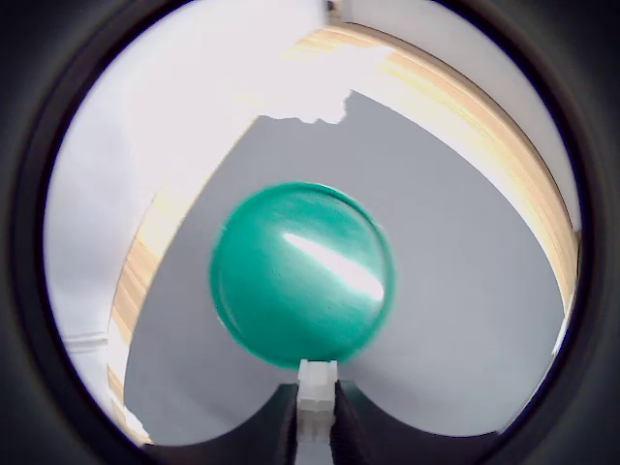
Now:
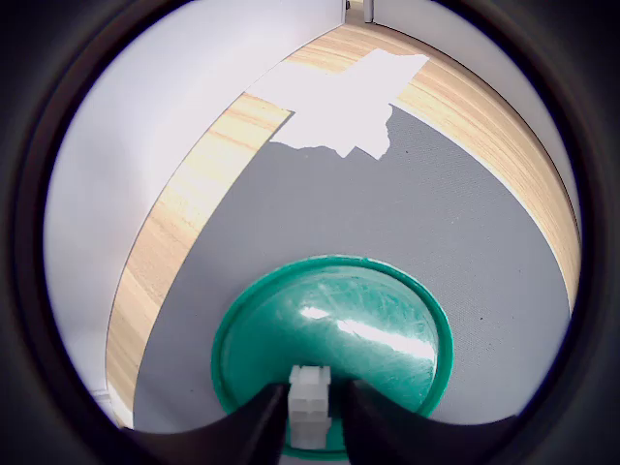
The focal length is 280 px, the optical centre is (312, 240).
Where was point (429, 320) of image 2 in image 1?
[368, 235]
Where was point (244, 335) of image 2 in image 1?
[232, 241]
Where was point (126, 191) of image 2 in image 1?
[156, 148]
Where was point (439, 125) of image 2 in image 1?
[390, 101]
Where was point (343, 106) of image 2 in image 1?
[315, 90]
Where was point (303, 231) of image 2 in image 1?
[278, 171]
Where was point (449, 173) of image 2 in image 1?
[392, 135]
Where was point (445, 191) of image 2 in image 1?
[387, 147]
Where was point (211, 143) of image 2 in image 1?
[220, 117]
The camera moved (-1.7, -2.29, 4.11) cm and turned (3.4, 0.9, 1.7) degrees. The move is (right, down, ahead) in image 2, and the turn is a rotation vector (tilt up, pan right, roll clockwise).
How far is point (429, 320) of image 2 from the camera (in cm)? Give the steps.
Match in image 1: (368, 235)
Lens distortion: too large to triangulate
Depth by eye ~ 8.2 cm
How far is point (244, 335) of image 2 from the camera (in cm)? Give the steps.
Match in image 1: (232, 241)
Lens distortion: too large to triangulate
Depth by eye ~ 8.6 cm
